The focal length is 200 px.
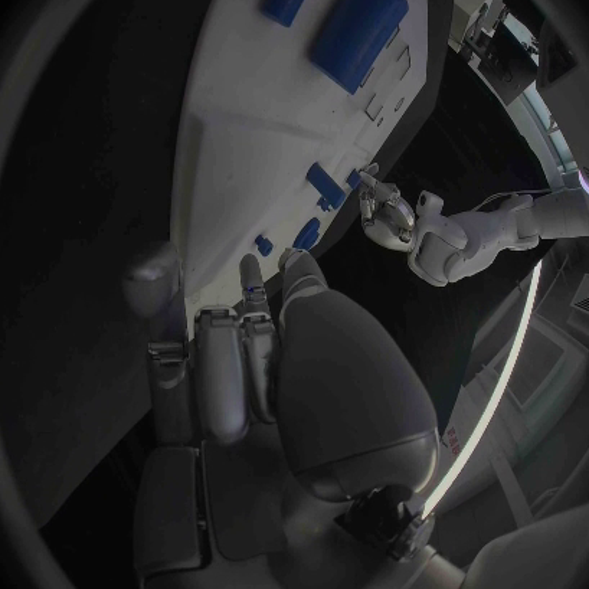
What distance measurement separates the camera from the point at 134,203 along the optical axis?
8.1cm

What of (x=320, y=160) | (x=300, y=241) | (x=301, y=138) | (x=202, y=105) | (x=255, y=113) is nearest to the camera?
(x=202, y=105)

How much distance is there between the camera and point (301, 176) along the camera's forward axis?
0.172 m

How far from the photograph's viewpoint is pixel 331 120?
0.160m

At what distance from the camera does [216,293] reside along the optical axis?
0.723ft

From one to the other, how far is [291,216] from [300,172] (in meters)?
0.067

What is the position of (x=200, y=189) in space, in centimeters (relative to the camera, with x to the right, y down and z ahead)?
(-5.0, -4.5, 9.1)

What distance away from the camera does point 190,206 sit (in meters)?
0.094

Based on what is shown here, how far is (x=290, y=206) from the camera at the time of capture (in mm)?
200

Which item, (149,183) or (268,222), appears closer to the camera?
(149,183)

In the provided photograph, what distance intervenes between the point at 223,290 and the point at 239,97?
18.0cm

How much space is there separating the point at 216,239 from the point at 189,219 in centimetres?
3.5

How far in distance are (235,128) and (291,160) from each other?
67 millimetres

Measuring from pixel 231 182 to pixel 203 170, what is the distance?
0.024 m

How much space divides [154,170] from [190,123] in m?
0.030

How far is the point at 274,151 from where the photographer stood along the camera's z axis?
119 millimetres

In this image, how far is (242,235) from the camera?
162 mm

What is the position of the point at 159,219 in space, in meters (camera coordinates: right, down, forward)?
(-0.086, -0.039, 0.103)

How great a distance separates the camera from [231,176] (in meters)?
0.104

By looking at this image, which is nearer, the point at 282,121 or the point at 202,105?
the point at 202,105

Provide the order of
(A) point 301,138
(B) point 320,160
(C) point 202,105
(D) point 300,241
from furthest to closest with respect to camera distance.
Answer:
(D) point 300,241 → (B) point 320,160 → (A) point 301,138 → (C) point 202,105

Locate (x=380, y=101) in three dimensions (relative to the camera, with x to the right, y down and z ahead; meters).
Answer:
(0.089, -0.164, 0.154)

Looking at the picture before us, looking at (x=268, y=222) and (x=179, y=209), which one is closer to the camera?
(x=179, y=209)
